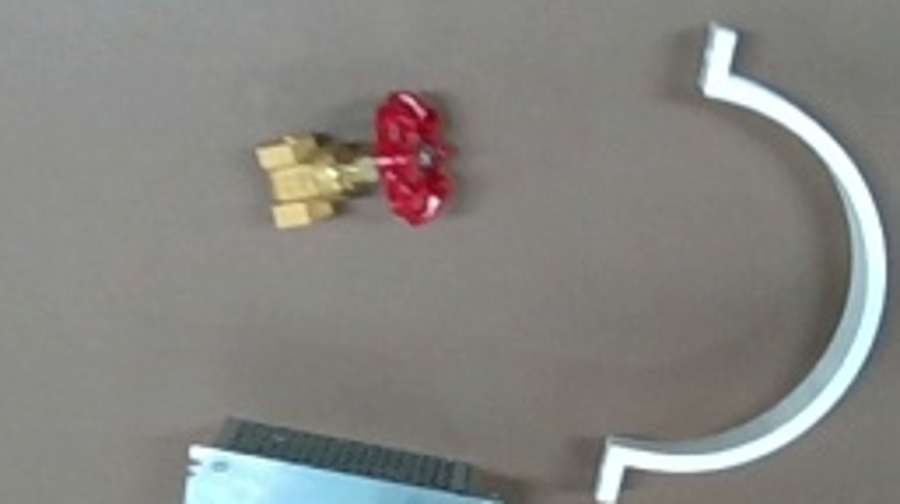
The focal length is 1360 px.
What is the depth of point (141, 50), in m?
0.555
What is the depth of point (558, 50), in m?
0.541
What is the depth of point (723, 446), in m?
0.558
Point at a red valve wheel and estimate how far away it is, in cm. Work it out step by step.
Location: (404, 131)
Opposite edges: (411, 92), (411, 222)
Apparent size = 222 - 92 = 130 px
Real size ≈ 5.0 cm
Depth = focal length * real size / apparent size = 1360 * 5.0 / 130 = 52.3 cm
